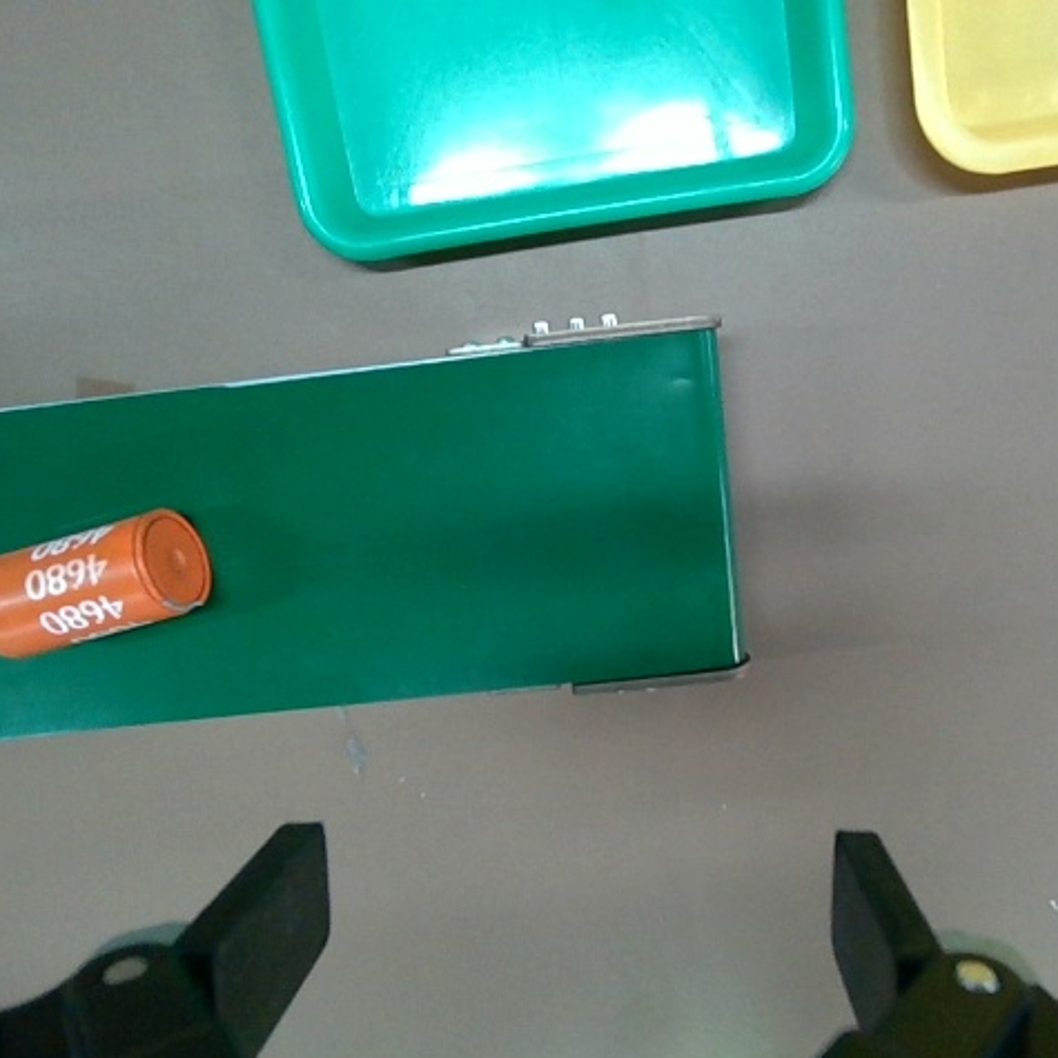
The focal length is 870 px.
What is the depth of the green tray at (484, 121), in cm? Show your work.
Real size ≈ 25.4 cm
Edges: (281, 130), (851, 130)
Apparent size = 851 - 281 = 570 px
Distance from the camera = focal length × real size / apparent size = 870 × 25.4 / 570 = 38.8 cm
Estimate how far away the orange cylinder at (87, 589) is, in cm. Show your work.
Real size ≈ 4.3 cm
Edges: (72, 536), (101, 637)
Apparent size = √((101 - 72)² + (637 - 536)²) = 105 px
Distance from the camera = focal length × real size / apparent size = 870 × 4.3 / 105 = 35.6 cm
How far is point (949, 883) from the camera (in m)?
0.496
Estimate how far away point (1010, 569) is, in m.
0.451
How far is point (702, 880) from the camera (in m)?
0.497
